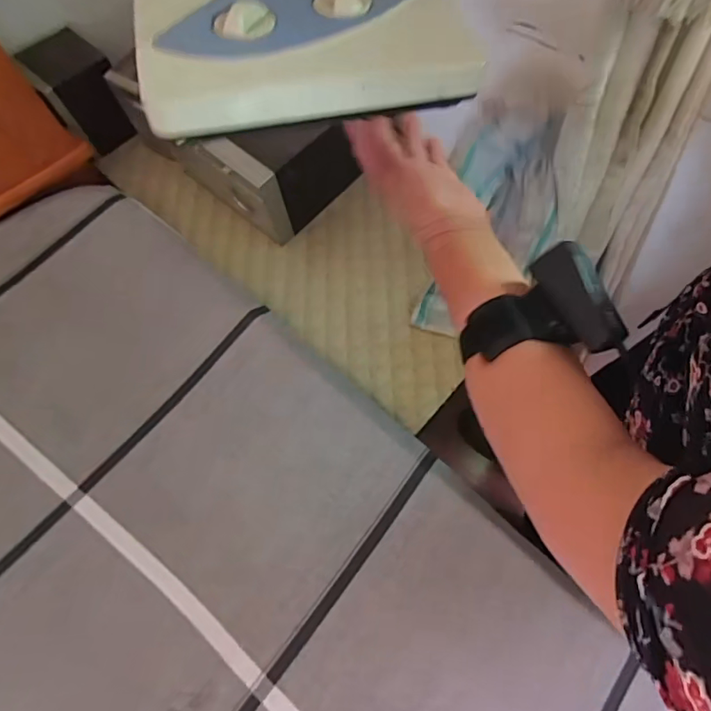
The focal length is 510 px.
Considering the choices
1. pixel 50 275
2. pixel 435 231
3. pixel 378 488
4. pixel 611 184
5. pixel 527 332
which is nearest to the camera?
pixel 527 332

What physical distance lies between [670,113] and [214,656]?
0.72 meters

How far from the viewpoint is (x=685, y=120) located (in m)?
0.47

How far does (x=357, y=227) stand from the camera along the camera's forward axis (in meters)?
0.80

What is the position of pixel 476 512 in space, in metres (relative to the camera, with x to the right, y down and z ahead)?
(0.144, 0.178, 0.598)

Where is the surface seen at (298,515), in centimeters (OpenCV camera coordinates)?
(-5.9, 17.6, 61.3)

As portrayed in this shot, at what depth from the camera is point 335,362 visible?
718 mm

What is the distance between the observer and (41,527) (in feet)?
2.10

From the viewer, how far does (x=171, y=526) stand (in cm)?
62.2

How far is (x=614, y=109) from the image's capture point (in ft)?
1.44

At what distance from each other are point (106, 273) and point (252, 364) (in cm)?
24.0

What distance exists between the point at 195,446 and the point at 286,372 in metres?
0.14

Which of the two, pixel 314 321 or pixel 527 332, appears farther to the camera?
pixel 314 321

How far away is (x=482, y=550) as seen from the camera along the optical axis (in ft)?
1.92

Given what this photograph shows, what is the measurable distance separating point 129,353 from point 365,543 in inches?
14.86

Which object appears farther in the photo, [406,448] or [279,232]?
[279,232]

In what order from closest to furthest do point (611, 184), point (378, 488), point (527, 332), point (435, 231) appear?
1. point (527, 332)
2. point (435, 231)
3. point (611, 184)
4. point (378, 488)

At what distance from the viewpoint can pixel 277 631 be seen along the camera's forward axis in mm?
579

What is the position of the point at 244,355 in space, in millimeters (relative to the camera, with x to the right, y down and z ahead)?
(-137, -4, 681)

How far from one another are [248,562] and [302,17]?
1.742ft

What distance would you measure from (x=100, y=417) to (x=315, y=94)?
1.795 feet

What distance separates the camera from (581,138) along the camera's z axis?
48.0 cm

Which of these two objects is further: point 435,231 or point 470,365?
point 435,231
